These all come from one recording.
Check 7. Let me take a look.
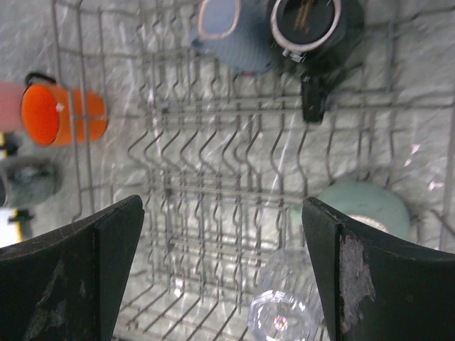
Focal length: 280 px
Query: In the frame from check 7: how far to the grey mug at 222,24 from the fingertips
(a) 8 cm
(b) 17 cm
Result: b
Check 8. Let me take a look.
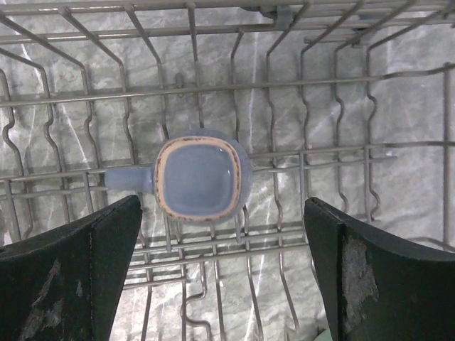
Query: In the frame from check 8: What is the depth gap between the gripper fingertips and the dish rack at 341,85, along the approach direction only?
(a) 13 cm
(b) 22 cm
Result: a
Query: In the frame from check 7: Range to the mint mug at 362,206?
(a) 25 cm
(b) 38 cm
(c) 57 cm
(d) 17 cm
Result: a
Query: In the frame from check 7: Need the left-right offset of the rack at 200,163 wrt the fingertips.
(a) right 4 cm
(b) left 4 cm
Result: b
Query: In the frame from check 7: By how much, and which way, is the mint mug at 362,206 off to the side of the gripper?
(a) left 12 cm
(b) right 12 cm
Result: b
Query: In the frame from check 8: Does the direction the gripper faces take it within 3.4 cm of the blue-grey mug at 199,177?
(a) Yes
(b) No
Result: a
